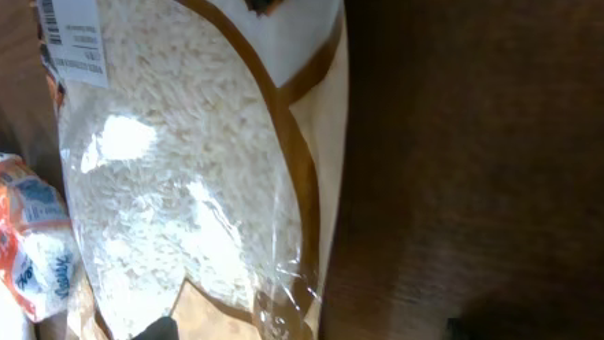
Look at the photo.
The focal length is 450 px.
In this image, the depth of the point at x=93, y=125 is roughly 14.5 centimeters.
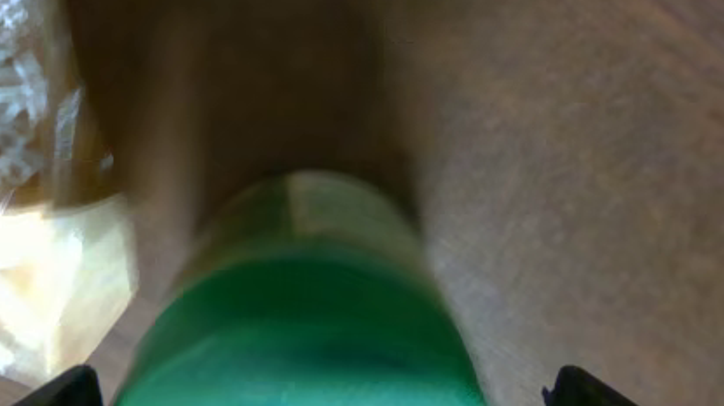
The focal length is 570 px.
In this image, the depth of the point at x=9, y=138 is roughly 12.6 centimeters.
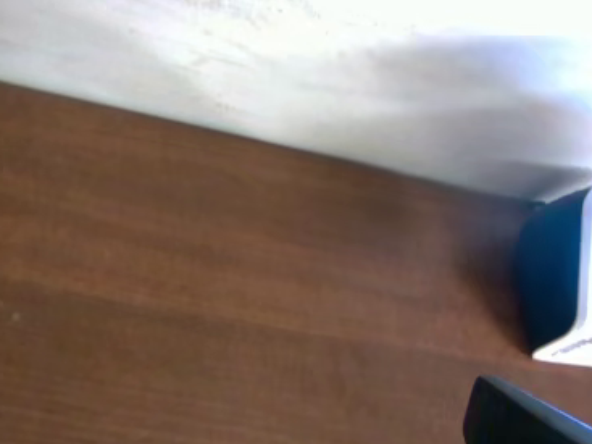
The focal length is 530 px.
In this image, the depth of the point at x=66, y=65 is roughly 36.0 centimeters.
